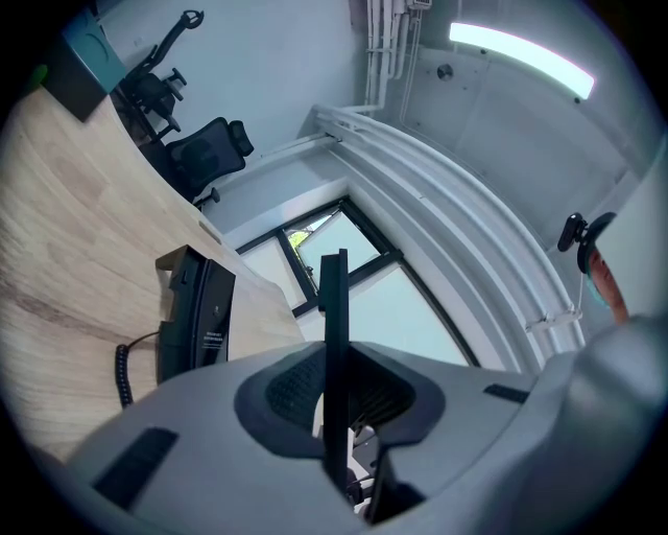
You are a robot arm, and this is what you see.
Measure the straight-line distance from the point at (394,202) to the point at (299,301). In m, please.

1.22 meters

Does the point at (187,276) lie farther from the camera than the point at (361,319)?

no

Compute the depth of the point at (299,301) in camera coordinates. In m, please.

1.30 meters

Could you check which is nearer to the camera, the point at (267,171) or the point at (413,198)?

the point at (413,198)

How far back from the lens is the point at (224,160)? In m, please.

1.03 meters

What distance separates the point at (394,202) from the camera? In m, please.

1.32 meters

